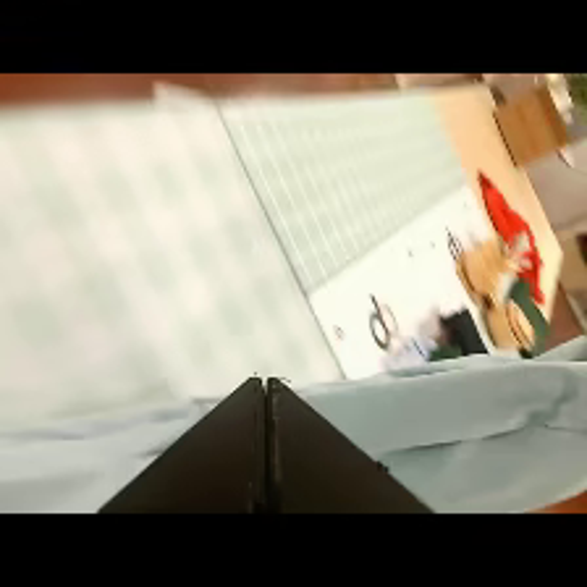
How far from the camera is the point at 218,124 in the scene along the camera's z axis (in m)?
0.751

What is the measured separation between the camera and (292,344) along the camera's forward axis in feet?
2.406

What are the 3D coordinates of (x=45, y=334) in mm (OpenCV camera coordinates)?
(-169, 23, 468)

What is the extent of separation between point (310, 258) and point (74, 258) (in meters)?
0.390

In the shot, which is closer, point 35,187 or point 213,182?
point 35,187

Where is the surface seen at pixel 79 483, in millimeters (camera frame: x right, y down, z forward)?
(-136, 127, 442)

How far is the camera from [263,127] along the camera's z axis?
0.840 metres

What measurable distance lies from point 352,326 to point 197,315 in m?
0.319

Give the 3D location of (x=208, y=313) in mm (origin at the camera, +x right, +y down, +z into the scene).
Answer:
(-65, 10, 626)

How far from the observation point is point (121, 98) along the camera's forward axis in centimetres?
60.3

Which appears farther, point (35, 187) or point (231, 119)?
point (231, 119)

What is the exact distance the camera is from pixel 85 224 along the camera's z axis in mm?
525

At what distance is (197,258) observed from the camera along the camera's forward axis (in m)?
0.636

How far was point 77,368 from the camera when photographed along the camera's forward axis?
1.588 feet

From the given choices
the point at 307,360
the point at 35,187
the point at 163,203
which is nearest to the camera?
the point at 35,187

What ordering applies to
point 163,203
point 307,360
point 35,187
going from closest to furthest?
point 35,187 < point 163,203 < point 307,360

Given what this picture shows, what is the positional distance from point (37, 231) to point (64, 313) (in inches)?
2.58

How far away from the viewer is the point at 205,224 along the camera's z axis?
66.1 cm

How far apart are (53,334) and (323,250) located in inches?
18.61

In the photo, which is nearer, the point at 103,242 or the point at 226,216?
the point at 103,242

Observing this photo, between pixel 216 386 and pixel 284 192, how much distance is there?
0.328 meters

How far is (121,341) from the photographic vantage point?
0.526 metres
